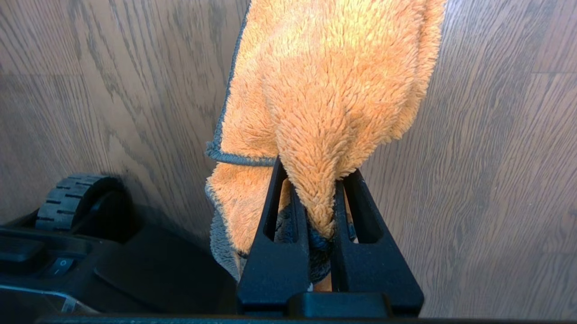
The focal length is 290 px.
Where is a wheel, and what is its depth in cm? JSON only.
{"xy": [77, 192], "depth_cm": 42.2}
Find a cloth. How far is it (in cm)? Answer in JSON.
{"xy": [363, 78], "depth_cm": 9.3}
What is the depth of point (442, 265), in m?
0.529
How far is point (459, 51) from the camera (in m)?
0.367
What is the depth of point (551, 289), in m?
0.553
